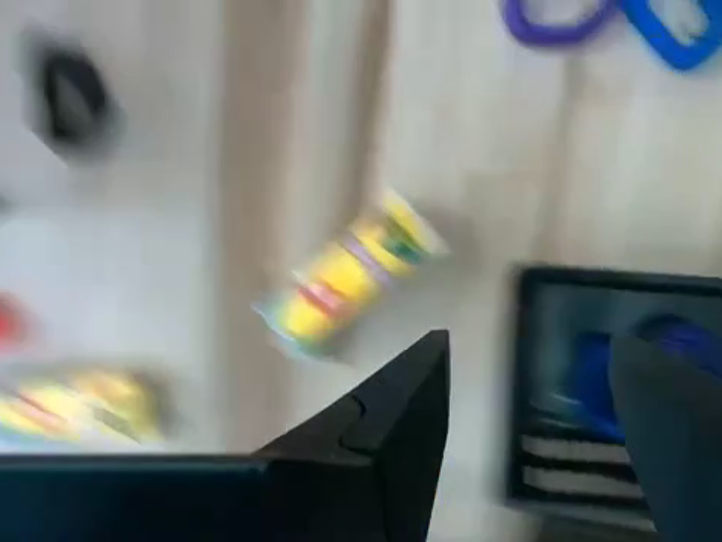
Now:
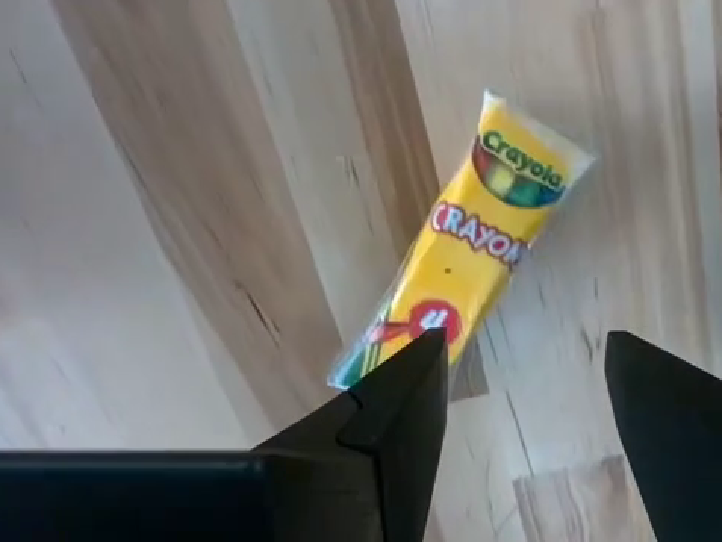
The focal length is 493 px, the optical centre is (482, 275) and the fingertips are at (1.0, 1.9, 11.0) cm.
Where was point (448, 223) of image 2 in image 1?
[355, 250]
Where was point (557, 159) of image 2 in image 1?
[424, 239]
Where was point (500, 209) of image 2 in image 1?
[385, 254]
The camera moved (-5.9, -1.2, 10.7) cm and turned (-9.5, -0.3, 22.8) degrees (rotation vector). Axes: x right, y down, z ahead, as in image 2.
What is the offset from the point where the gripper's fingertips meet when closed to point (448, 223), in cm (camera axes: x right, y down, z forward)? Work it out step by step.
Match in image 1: (355, 250)
Lens distortion: small
With the camera's turn undone = (355, 250) rotated by (9.5, 0.3, -22.8) degrees = (340, 221)
Disparity in x = 340 − 448 = -108 px
Pixels from centre = 340 − 482 = -142 px
Depth = (focal length × move right − pixels from centre × move ahead) ÷ disparity = (493 × (-5.9) − (-142) × 10.7) ÷ (-108) = (-2908.7 − (-1519.4)) ÷ (-108) = -1389.3 ÷ (-108) = 12.9 cm
Right of the camera = (x − centre x) × depth ÷ focal length = (448 − 482) × 12.9 ÷ 493 = -0.9 cm
Down from the camera = (y − centre y) × depth ÷ focal length = (223 − 275) × 12.9 ÷ 493 = -1.4 cm
From the fingertips = (right, down, depth) − fingertips = (-0.9, -1.4, 12.9) − (1.0, 1.9, 11.0) = (-1.9, -3.3, 1.9) cm
Would closing now pinch that exact spot? no
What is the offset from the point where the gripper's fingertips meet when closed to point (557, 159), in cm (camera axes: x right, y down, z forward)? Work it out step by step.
Match in image 1: (424, 239)
Lens distortion: small
With the camera's turn undone = (424, 239) rotated by (9.5, 0.3, -22.8) degrees = (399, 183)
Disparity in x = 399 − 557 = -158 px
Pixels from centre = 399 − 482 = -83 px
Depth = (focal length × move right − pixels from centre × move ahead) ÷ disparity = (493 × (-5.9) − (-83) × 10.7) ÷ (-158) = (-2908.7 − (-888.1)) ÷ (-158) = -2020.6 ÷ (-158) = 12.8 cm
Right of the camera = (x − centre x) × depth ÷ focal length = (557 − 482) × 12.8 ÷ 493 = 1.9 cm
Down from the camera = (y − centre y) × depth ÷ focal length = (159 − 275) × 12.8 ÷ 493 = -3.0 cm
From the fingertips = (right, down, depth) − fingertips = (1.9, -3.0, 12.8) − (1.0, 1.9, 11.0) = (0.9, -4.9, 1.8) cm
Would closing now pinch that exact spot? no
